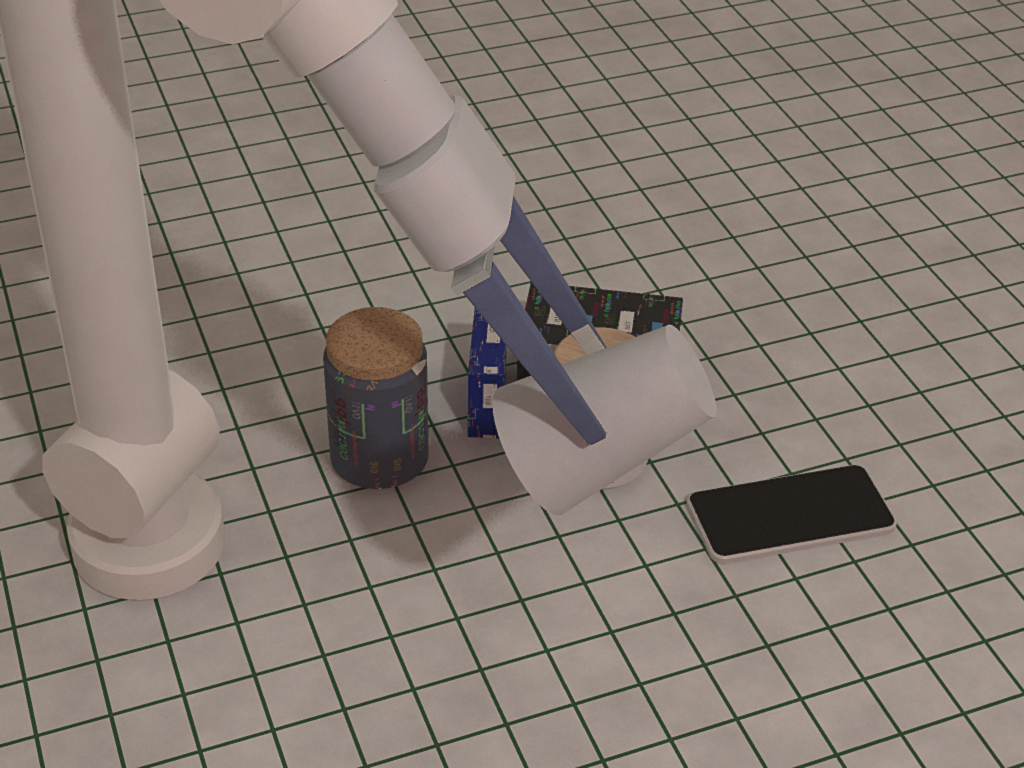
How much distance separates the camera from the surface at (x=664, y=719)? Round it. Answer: 4 feet
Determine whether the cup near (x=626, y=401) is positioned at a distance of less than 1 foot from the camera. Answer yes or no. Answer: no
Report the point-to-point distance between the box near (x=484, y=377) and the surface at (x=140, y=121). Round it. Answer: 2 feet
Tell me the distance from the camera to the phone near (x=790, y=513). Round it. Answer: 4 feet
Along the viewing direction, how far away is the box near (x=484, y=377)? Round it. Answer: 4 feet
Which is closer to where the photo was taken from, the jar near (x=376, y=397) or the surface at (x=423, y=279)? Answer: the jar near (x=376, y=397)
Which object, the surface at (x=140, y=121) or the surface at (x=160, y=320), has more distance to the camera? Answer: the surface at (x=140, y=121)
